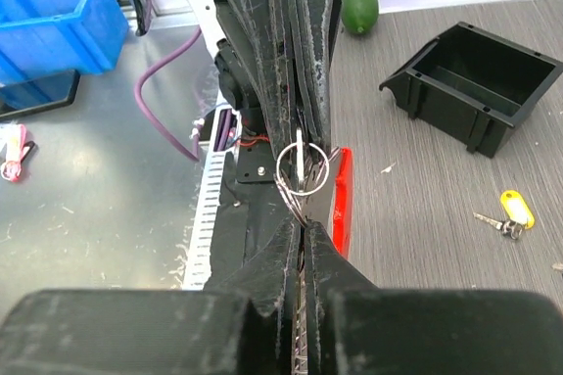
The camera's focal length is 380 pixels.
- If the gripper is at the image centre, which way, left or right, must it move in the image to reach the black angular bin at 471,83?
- Right.
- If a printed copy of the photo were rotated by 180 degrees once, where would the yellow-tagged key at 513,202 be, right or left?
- Left.
